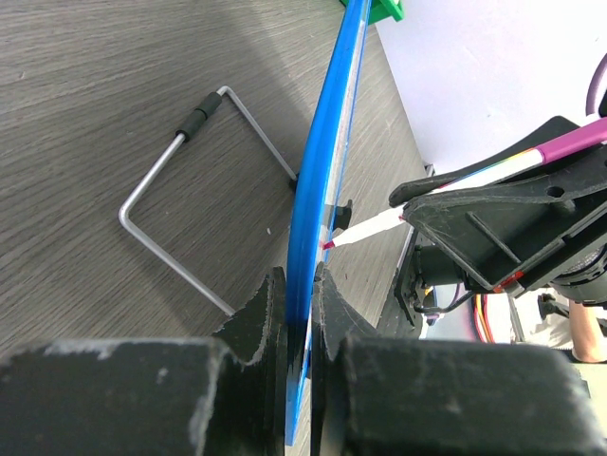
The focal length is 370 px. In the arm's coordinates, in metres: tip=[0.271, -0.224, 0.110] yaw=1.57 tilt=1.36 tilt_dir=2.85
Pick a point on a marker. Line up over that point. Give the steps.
Marker: pixel (589, 135)
Spot straight below the gripper: (154, 299)
Offset right in the image ≈ 0.120 m
Offset up in the image ≈ 0.083 m
Image right, in the arm's axes = (cos(yaw), sin(yaw)) = (cos(1.57), sin(1.57)) = (0.001, 1.000)
Image up, in the arm's axes = (-sin(yaw), cos(yaw)) = (-1.000, 0.001)
Move = offset right × image right + offset up × image up = 0.120 × (0.001, 1.000) + 0.083 × (-1.000, 0.001) = (-0.083, 0.120) m
Goal = tip + move = (0.271, -0.224) + (-0.083, 0.120) = (0.188, -0.104) m
Length of the move = √((-0.083)² + 0.120²) = 0.146 m
Lined up to begin with (within 0.02 m)? 0.146 ≥ 0.02, so no
